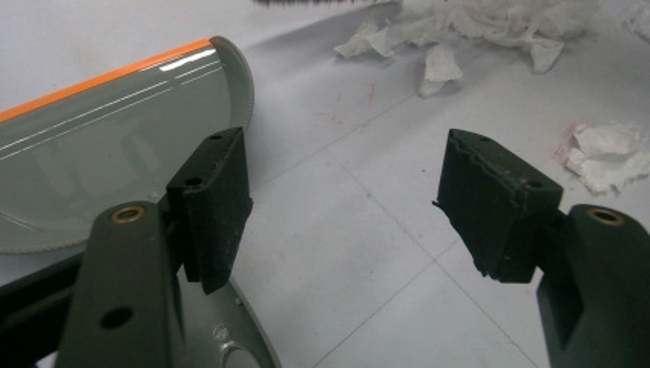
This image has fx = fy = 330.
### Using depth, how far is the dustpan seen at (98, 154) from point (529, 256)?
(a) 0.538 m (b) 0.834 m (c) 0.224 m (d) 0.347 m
c

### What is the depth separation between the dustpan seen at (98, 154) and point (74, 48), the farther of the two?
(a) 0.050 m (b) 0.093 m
a

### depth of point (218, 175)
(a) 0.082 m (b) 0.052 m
a

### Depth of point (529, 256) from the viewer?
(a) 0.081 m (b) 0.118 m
a

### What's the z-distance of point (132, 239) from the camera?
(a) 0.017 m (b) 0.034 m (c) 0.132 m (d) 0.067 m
d

